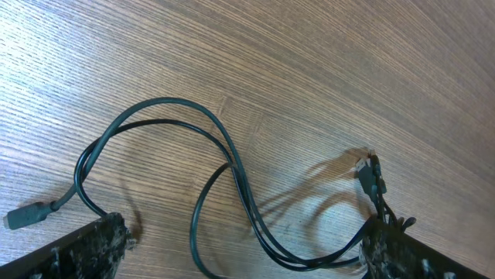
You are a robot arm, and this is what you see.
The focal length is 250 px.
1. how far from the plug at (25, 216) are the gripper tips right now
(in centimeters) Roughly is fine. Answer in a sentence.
The gap from the gripper tips to the plug at (25, 216) is around 16 cm.
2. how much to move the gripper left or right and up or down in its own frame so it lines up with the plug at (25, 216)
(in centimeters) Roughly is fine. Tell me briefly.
The gripper should go 14 cm left and 4 cm down.
